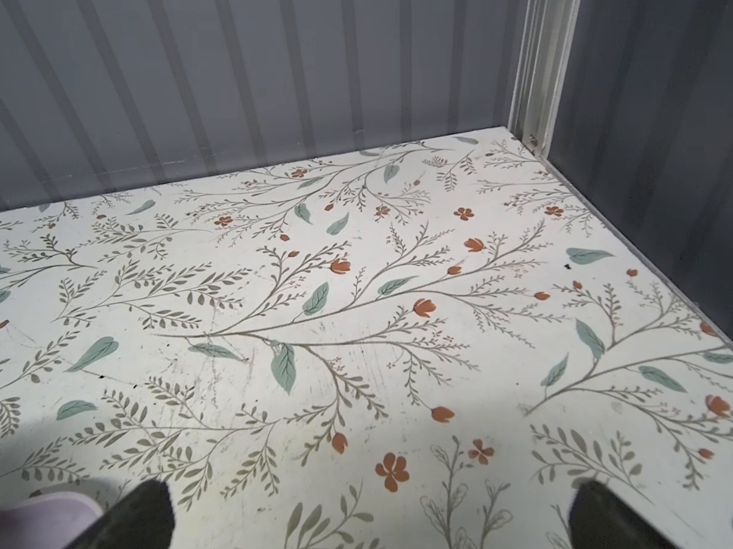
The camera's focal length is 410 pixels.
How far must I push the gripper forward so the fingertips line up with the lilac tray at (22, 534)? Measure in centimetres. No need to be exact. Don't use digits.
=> six centimetres
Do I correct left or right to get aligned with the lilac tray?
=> left
